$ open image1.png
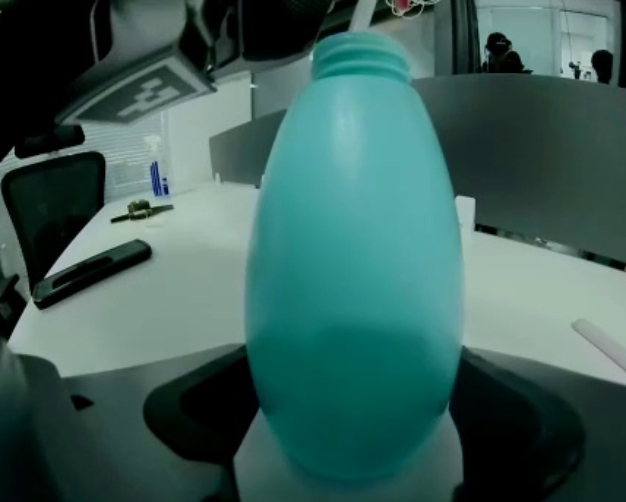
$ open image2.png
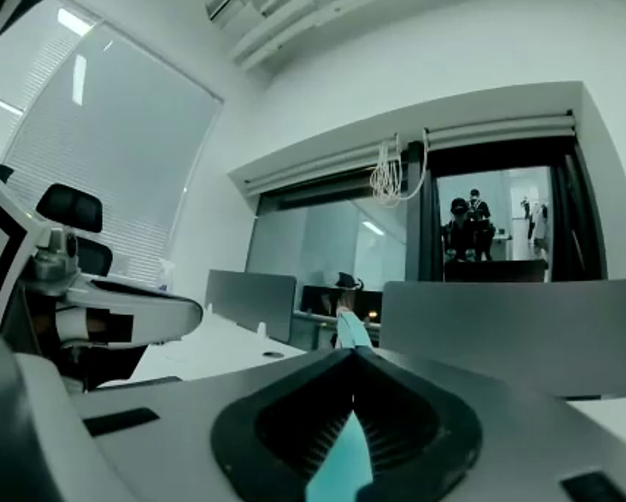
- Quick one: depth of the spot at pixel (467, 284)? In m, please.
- 0.404 m.
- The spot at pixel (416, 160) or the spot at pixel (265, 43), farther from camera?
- The spot at pixel (265, 43).
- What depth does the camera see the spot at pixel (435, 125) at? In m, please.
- 0.820 m.
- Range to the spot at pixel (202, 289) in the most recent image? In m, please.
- 1.572 m.
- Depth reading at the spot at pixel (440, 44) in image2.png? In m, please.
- 0.739 m.
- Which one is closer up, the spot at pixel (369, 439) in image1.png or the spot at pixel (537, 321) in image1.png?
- The spot at pixel (369, 439) in image1.png.
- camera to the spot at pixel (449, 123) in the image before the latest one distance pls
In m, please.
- 0.271 m.
